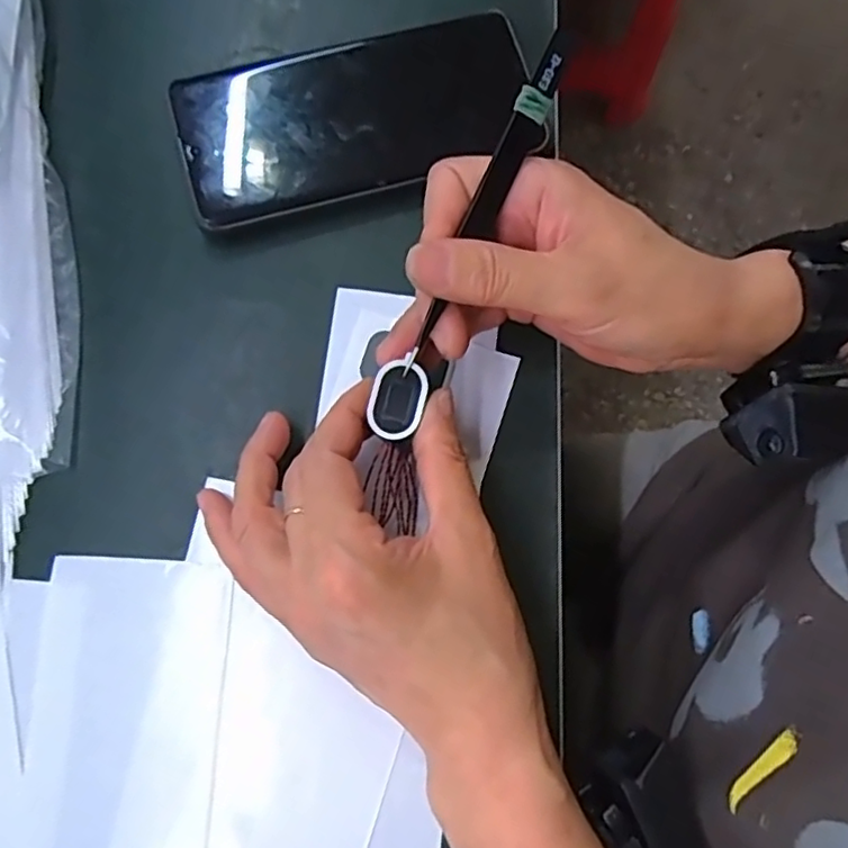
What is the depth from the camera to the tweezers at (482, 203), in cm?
24.5
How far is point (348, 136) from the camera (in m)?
0.300
